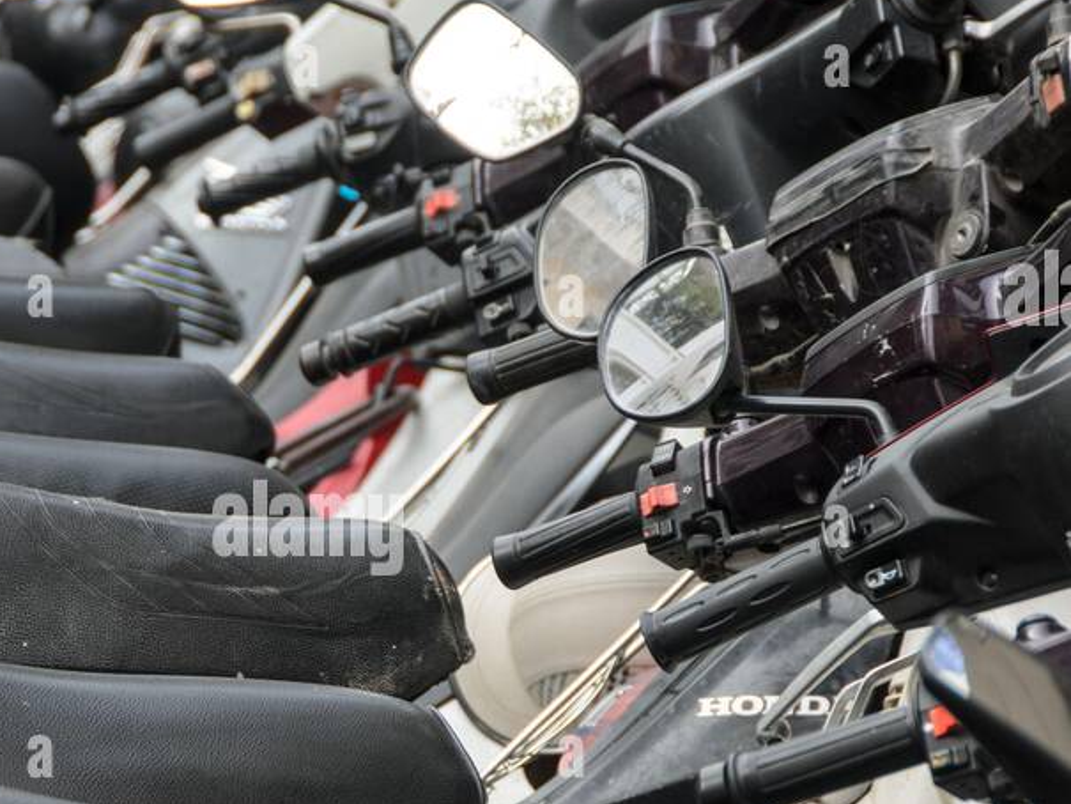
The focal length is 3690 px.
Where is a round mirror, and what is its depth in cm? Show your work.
Location: (668, 340)
Opposite edges: (638, 422), (703, 252)
Size in the image = sqrt((703 - 638)^2 + (422 - 252)^2) = 182 px
Physical size: about 9.2 cm
Distance from the camera = focal length * physical size / size in the image = 3690 * 9.2 / 182 = 186.5 cm
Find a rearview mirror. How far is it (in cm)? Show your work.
Location: (493, 85)
Opposite edges: (423, 41), (567, 131)
Size in the image = sqrt((567 - 423)^2 + (131 - 41)^2) = 170 px
Physical size: about 10.4 cm
Distance from the camera = focal length * physical size / size in the image = 3690 * 10.4 / 170 = 225.7 cm
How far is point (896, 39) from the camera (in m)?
2.14
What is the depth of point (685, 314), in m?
1.86
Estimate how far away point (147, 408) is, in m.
2.37
